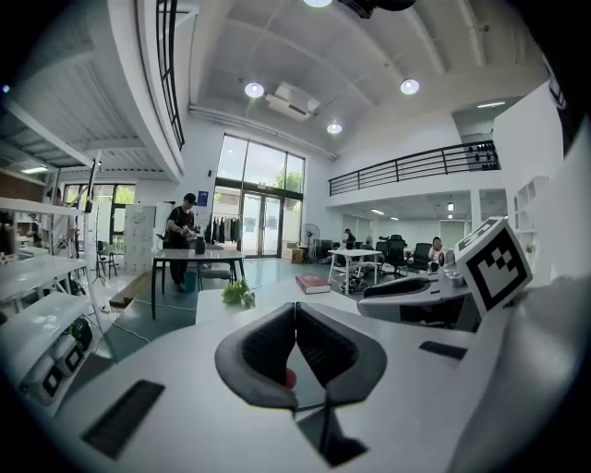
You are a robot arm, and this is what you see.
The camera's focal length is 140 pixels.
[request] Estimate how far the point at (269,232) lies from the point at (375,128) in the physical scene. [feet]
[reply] 18.9 feet.
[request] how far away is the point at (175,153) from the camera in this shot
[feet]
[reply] 7.5 feet.
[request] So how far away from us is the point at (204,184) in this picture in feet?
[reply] 12.1 feet.
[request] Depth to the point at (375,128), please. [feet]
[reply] 13.8 feet.
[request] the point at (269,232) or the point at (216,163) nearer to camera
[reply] The point at (216,163).
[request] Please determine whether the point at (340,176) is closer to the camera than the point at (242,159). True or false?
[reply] False.
